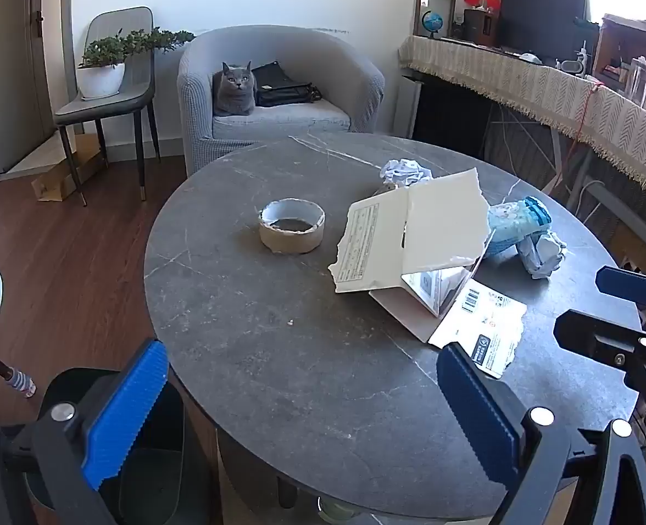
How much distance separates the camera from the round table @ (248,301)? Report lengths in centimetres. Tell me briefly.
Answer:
About 20.5 centimeters from the camera.
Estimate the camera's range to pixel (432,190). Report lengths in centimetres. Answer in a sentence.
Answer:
I'd say 20.4 centimeters.
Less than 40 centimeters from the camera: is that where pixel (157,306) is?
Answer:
yes
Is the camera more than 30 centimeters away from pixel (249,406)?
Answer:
no
